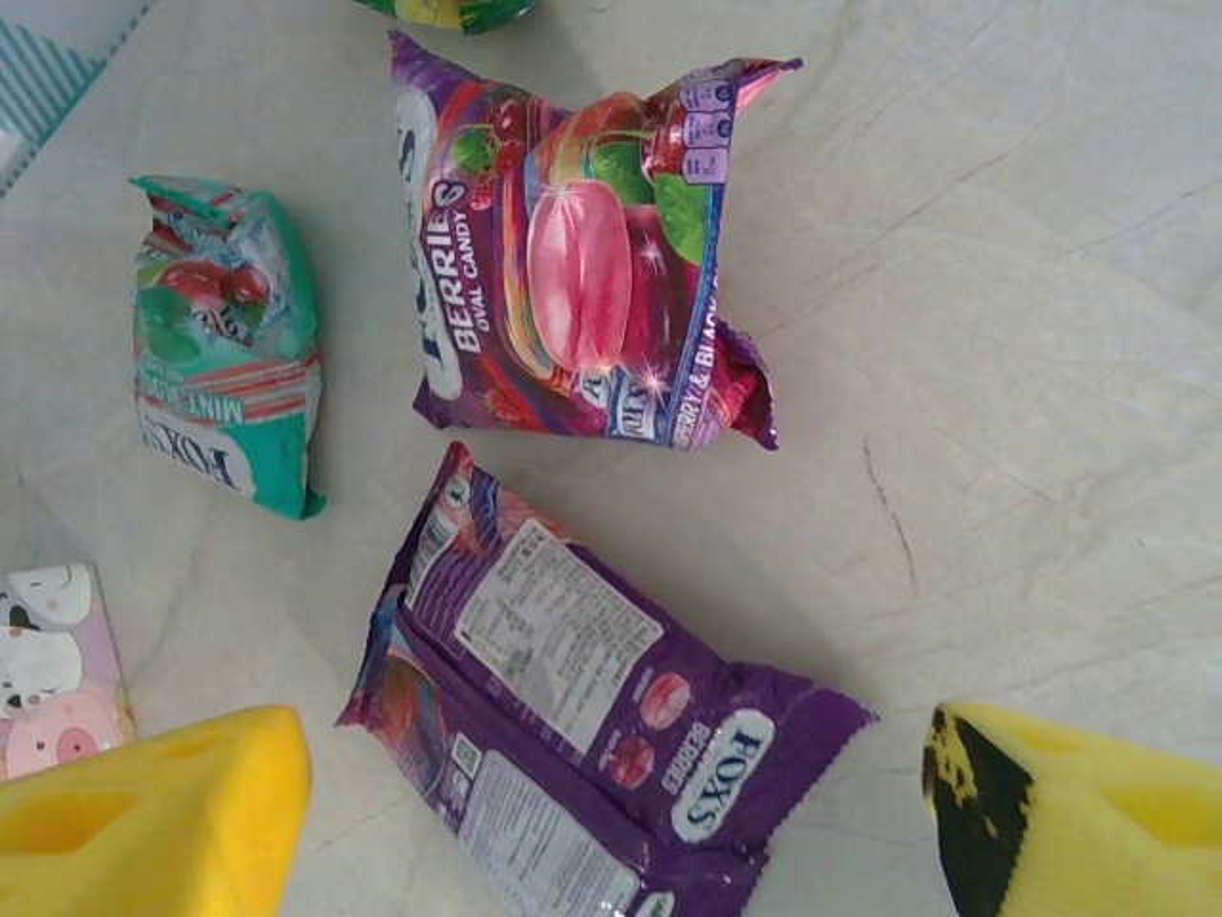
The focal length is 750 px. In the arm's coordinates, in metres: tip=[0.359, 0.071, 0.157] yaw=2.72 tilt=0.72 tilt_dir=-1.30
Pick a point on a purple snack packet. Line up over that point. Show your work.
Purple snack packet: at (541, 654)
Going straight down, the gripper lands at: (857, 610)
Offset right in the image ~ -0.088 m
Offset up in the image ~ -0.013 m
Image right, in the arm's axes = (cos(yaw), sin(yaw)) = (cos(2.72), sin(2.72)) = (-0.912, 0.409)
Image up, in the arm's axes = (-sin(yaw), cos(yaw)) = (-0.409, -0.912)
Move = offset right * image right + offset up * image up = -0.088 * (-0.912, 0.409) + (-0.013) * (-0.409, -0.912) = (0.086, -0.024) m
New position = tip + move = (0.359, 0.071) + (0.086, -0.024) = (0.445, 0.047) m
Distance to move = sqrt(0.086**2 + (-0.024)**2) = 0.089 m
Lined up already (within 0.02 m)? 0.089 >= 0.02, so no
